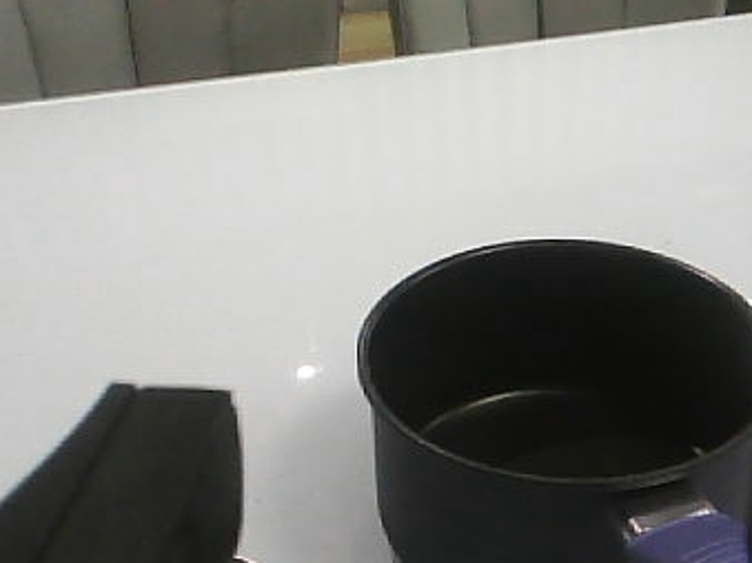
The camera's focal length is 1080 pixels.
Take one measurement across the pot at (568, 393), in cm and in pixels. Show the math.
True span ≈ 14.0 cm
Edges: (377, 486), (741, 473)
Apparent span = √((741 − 377)² + (486 − 473)²) = 364 px
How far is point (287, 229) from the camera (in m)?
0.70
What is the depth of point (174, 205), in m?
0.73
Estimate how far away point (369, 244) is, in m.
0.69
